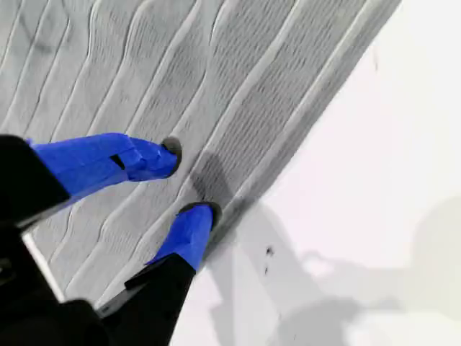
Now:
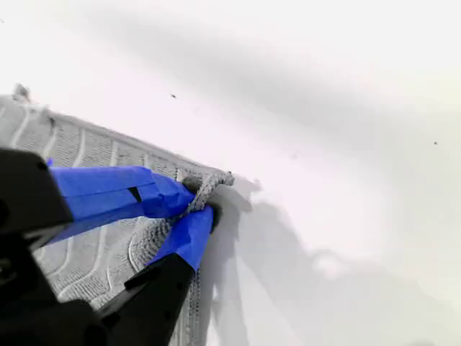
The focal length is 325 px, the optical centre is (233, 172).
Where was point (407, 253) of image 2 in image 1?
out of view
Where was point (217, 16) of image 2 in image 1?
out of view
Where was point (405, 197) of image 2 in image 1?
out of view
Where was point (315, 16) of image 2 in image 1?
out of view
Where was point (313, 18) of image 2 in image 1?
out of view
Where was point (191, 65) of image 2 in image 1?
out of view
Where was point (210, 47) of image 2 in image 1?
out of view
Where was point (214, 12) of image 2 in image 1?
out of view
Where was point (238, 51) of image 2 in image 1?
out of view
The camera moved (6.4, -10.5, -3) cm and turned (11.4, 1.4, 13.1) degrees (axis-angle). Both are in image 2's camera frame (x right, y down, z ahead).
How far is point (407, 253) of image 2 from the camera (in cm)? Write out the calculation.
Same point in image 1: out of view, so can't triangulate
Estimated depth ≈ 12.0 cm
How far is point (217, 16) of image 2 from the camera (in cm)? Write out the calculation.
Same point in image 1: out of view, so can't triangulate
Estimated depth ≈ 15.3 cm
